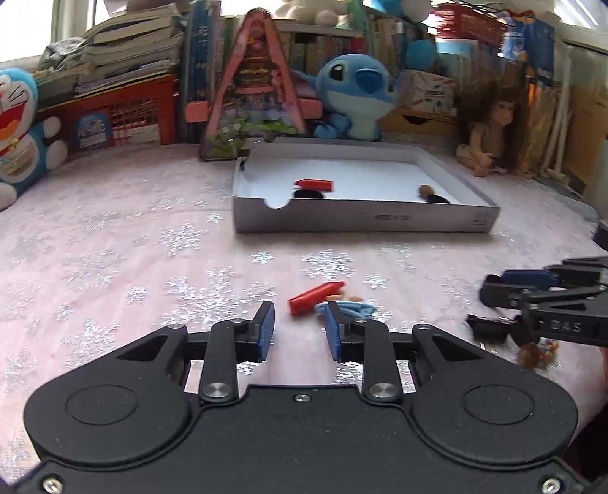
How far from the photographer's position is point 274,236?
252mm

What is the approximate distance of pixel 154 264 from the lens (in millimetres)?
209

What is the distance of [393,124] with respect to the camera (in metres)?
0.554

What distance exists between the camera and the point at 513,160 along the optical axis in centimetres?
51.1

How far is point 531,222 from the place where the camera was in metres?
0.336

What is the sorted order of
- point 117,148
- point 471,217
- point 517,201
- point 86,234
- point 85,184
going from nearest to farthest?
1. point 86,234
2. point 471,217
3. point 85,184
4. point 517,201
5. point 117,148

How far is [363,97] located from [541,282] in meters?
0.374

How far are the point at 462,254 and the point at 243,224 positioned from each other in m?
0.215

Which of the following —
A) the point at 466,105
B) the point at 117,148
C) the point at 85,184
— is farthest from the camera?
the point at 466,105

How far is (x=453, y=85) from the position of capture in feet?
1.740

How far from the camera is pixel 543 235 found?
307 millimetres

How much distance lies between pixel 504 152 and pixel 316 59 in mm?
467

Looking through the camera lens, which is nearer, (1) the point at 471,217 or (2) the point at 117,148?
(1) the point at 471,217

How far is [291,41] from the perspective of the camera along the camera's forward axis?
46.7cm

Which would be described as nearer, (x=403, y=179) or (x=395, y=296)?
(x=395, y=296)

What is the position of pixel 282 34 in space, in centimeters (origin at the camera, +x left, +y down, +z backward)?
(3.8, -40.1, -45.2)

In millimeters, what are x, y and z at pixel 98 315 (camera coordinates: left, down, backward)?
(143, 54, -157)

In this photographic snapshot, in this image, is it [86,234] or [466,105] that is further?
[466,105]

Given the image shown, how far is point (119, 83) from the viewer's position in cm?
36.5

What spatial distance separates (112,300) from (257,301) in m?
0.110

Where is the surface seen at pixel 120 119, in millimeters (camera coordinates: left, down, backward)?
(346, -229, -425)

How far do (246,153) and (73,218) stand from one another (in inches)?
9.27

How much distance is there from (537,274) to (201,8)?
613 mm
